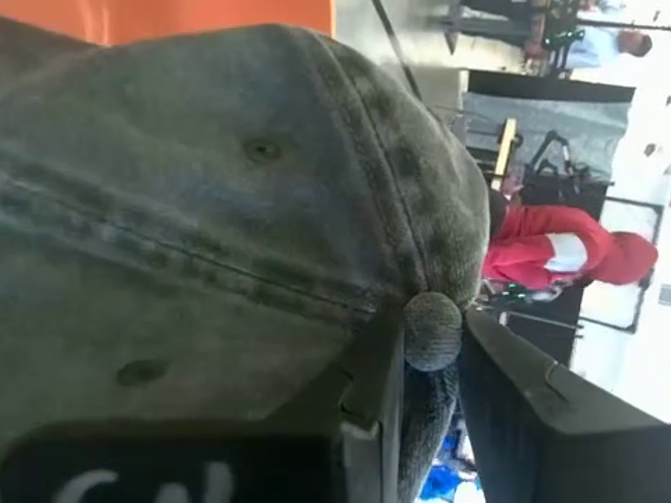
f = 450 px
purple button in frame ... No.
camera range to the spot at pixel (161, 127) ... 12 centimetres.
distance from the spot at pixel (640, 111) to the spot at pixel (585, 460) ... 444 centimetres.
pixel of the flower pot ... No flower pot in this image.
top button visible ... Yes.
